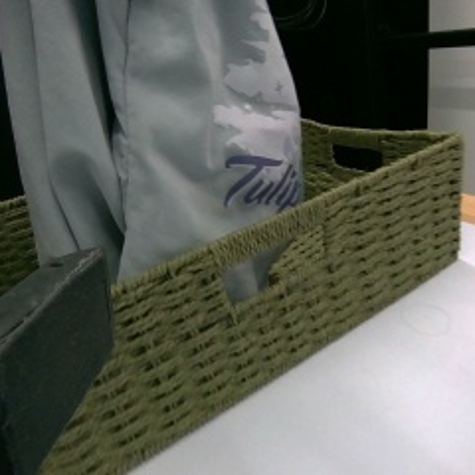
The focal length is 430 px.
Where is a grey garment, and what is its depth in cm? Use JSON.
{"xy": [151, 183], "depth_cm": 23.7}
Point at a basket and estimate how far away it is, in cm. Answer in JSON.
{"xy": [206, 347], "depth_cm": 26.9}
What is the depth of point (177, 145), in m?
0.24
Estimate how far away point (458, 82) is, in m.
1.48
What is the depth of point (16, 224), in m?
0.41
